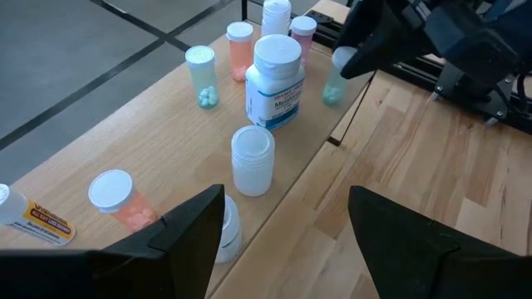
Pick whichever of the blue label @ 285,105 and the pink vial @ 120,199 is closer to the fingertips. the pink vial
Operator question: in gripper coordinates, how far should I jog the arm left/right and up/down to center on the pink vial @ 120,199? 102 mm to the left, 30 mm down
